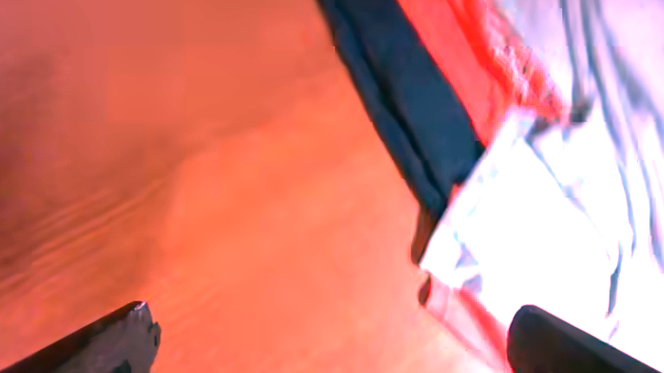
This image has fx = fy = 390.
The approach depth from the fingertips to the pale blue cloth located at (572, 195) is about 0.19 m.
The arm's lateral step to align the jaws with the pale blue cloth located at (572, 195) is 0.18 m right.
